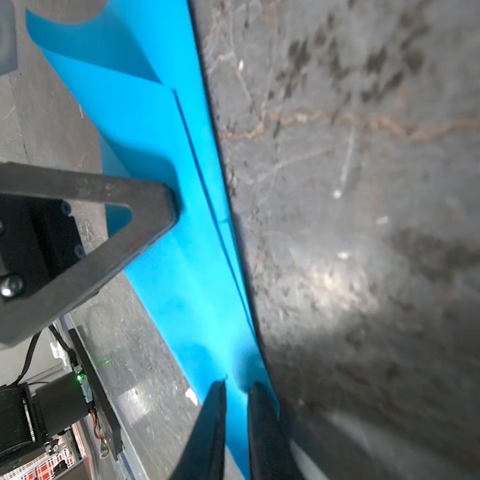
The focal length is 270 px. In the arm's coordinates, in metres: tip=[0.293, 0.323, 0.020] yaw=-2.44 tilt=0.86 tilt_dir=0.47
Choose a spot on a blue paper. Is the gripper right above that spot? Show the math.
Blue paper: at (186, 257)
Where the gripper would land: (252, 381)
Error right in the image ≈ -0.036 m
Error up in the image ≈ 0.037 m
Image right, in the arm's axes = (cos(yaw), sin(yaw)) = (cos(-2.44), sin(-2.44)) = (-0.764, -0.645)
Image up, in the arm's axes = (-sin(yaw), cos(yaw)) = (0.645, -0.764)
Move = error right × image right + error up × image up = -0.036 × (-0.764, -0.645) + 0.037 × (0.645, -0.764) = (0.051, -0.005) m
Target = tip + move = (0.293, 0.323) + (0.051, -0.005) = (0.344, 0.318) m
Length of the move = √(0.051² + (-0.005)²) = 0.051 m
Lined up (within 0.02 m)? 0.051 ≥ 0.02, so no
